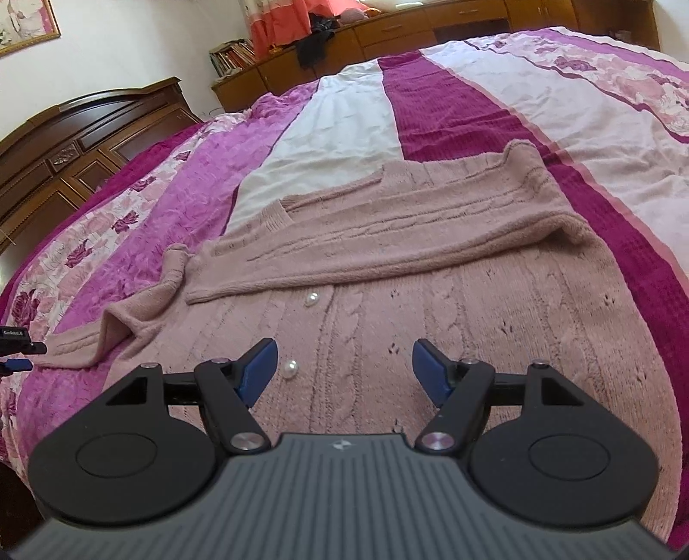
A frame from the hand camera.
(1) In terms of distance to the camera, which is greater: the spot at [355, 419] or the spot at [172, 115]?
Solution: Farther: the spot at [172, 115]
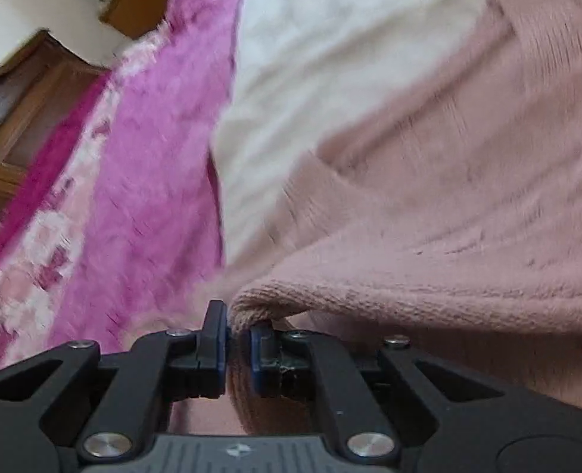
(2) In terms of distance to the camera, which is greater: the spot at [23, 29] or the spot at [7, 126]?
Solution: Farther: the spot at [23, 29]
